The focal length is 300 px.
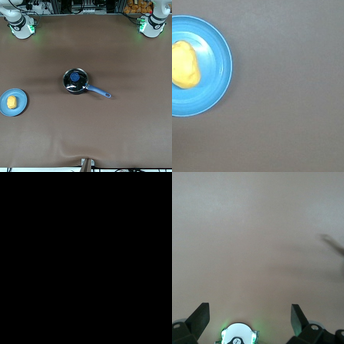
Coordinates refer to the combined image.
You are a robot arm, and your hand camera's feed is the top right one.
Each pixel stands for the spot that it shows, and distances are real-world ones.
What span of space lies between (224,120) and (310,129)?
0.18 meters

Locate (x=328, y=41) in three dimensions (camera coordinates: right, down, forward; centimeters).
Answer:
(13.9, -9.1, 64.5)

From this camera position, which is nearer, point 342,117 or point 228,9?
point 228,9

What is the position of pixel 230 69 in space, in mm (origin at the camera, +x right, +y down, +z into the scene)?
(-54, -32, 588)

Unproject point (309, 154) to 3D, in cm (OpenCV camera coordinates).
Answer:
(10.3, 14.2, 66.1)

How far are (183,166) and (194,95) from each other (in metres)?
0.15

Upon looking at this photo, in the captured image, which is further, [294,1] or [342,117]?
[342,117]

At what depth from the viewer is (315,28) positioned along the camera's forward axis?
637 mm

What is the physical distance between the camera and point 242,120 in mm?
623

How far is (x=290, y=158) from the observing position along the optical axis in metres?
0.65

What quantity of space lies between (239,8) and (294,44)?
133 millimetres

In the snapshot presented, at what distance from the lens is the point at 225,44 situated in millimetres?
581

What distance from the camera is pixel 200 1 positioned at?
22.85 inches

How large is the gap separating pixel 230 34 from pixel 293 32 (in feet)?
0.42

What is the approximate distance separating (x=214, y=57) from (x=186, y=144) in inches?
7.40

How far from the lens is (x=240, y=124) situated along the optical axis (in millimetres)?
622

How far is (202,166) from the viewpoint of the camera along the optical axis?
61.4cm

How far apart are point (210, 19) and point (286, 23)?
155 millimetres

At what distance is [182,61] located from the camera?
1.762ft

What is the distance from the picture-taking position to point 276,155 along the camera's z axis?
645 mm
